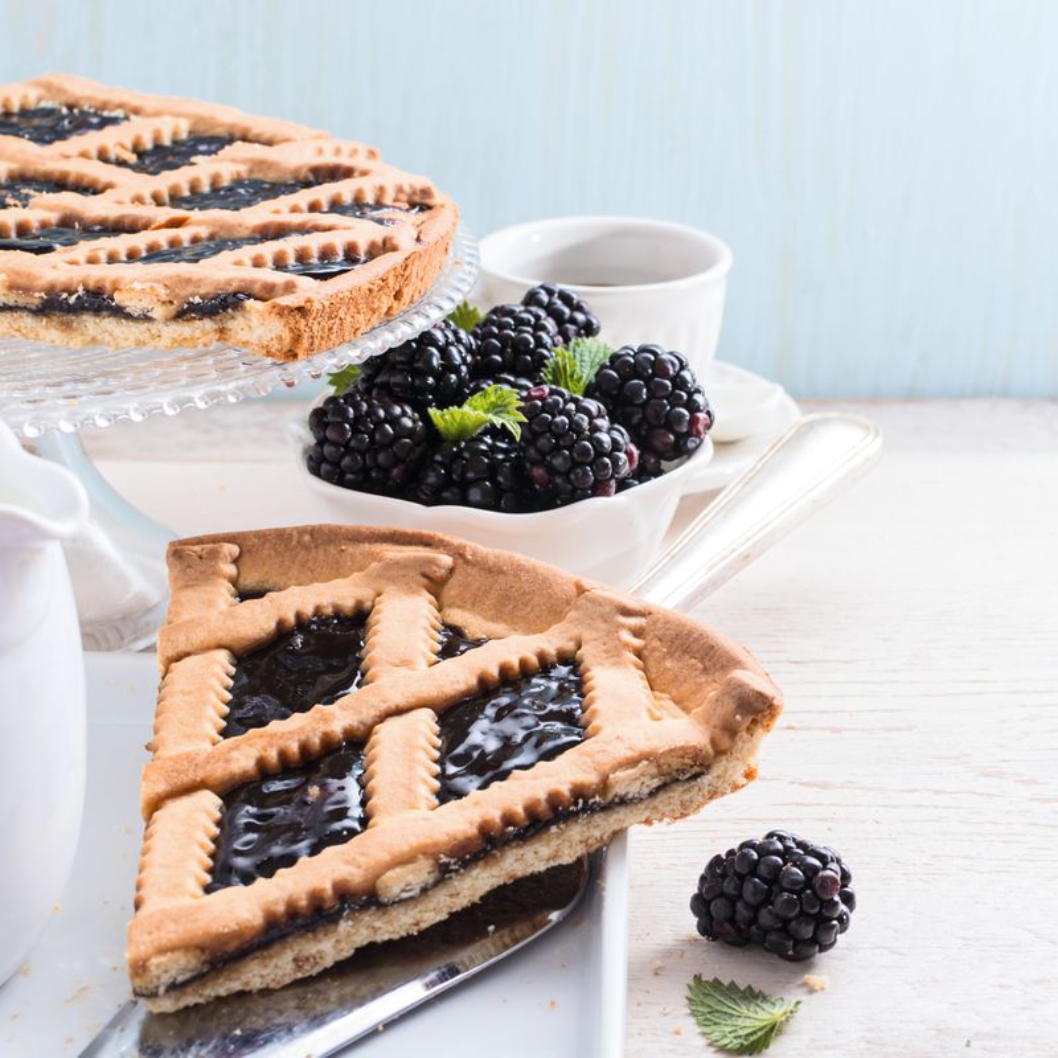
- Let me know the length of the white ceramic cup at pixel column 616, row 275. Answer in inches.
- around 2.7 inches
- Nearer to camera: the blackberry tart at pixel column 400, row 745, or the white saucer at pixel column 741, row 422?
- the blackberry tart
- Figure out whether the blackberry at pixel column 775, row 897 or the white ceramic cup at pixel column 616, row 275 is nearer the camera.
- the blackberry
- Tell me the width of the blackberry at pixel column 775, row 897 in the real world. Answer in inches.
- around 0.9 inches
